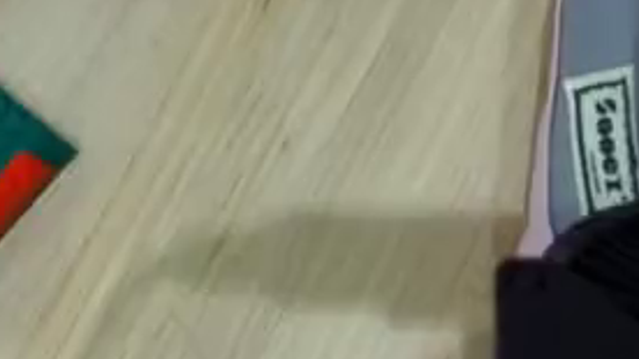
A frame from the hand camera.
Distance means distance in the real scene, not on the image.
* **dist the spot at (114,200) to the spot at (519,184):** 128mm
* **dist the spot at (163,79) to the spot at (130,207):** 42mm
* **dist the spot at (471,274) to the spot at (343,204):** 46mm
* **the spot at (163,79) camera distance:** 287mm
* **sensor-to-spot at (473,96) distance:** 269mm
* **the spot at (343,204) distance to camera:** 270mm
